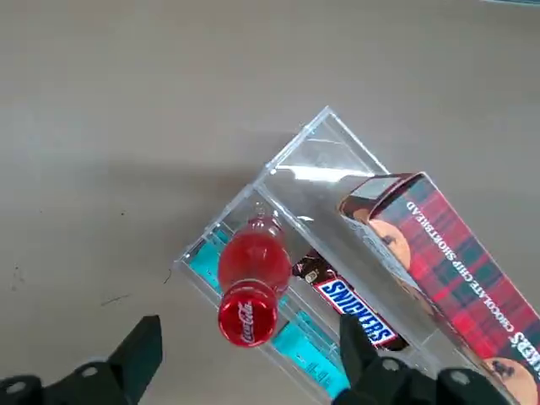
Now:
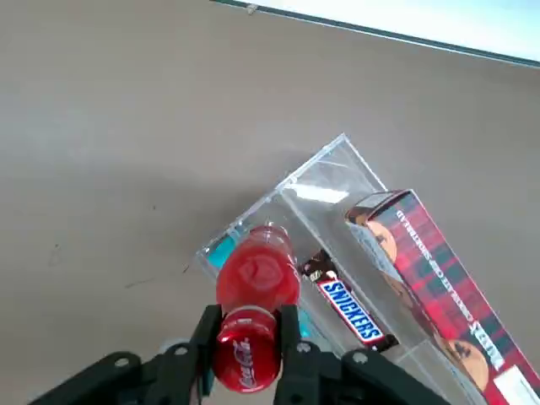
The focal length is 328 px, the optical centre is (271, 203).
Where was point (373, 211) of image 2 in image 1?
[376, 204]
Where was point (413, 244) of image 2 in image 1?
[430, 242]
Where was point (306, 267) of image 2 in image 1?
[300, 267]
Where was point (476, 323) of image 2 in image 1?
[518, 334]
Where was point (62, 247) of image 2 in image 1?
[23, 270]
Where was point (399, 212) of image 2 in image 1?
[410, 203]
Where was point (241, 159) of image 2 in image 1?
[215, 149]
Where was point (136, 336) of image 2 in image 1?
hidden
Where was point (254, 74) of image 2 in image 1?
[218, 48]
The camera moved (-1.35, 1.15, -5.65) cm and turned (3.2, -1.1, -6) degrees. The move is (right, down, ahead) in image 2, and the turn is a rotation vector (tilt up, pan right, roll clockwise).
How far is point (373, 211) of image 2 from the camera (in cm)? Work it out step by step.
In image 1: (376, 204)
Lens distortion: small
Without the rotation = (376, 204) rotated by (-3.2, 1.1, 6) degrees = (382, 234)
Disparity in y = 234 - 211 = 23 px
Pixels from centre = 234 - 203 = 31 px
Depth = (focal length * move down - pixels from centre * move ahead) / disparity = (328 * 1.15 - 31 * (-5.65)) / 23 = (377.2 - (-175.15)) / 23 = 552.35 / 23 = 24.0 cm
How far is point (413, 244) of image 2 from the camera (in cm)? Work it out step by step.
In image 1: (430, 242)
Lens distortion: small
Without the rotation = (430, 242) rotated by (-3.2, 1.1, 6) degrees = (433, 278)
Disparity in y = 278 - 244 = 34 px
Pixels from centre = 278 - 203 = 75 px
Depth = (focal length * move down - pixels from centre * move ahead) / disparity = (328 * 1.15 - 75 * (-5.65)) / 34 = (377.2 - (-423.75)) / 34 = 800.95 / 34 = 23.6 cm
